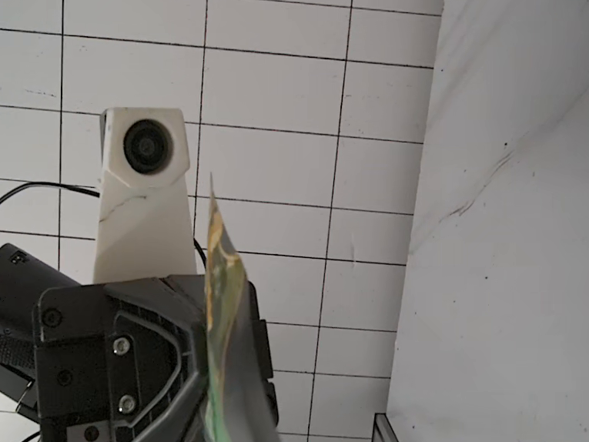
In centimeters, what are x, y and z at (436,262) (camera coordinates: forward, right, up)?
(54.4, 14.3, -4.1)

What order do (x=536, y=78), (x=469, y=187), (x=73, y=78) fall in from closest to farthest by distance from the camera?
(x=536, y=78), (x=469, y=187), (x=73, y=78)

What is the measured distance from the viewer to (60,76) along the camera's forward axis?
618mm

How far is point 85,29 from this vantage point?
0.616 metres

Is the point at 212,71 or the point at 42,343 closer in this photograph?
the point at 42,343

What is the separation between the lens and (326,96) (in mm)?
647

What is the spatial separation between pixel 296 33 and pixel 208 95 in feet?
0.412

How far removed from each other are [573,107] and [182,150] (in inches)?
9.89

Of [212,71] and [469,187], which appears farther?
[212,71]

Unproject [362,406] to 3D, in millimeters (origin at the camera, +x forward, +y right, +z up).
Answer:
(688, 88, -233)

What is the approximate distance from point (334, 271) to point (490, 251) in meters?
0.266

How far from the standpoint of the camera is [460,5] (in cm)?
55.5

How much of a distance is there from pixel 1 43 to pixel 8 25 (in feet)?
0.070

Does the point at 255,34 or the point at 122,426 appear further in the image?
the point at 255,34

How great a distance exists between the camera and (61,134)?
2.047ft

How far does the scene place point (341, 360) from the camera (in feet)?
2.229

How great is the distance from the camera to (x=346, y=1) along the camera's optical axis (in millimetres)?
639

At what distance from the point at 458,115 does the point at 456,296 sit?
0.166 meters

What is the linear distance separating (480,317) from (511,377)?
0.214 ft

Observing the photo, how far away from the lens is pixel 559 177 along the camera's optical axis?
347 mm

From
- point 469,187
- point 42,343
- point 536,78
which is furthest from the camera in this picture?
point 469,187

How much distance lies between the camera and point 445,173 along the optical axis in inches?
21.53

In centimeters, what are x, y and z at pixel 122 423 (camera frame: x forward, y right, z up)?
(19.4, -6.8, -7.5)
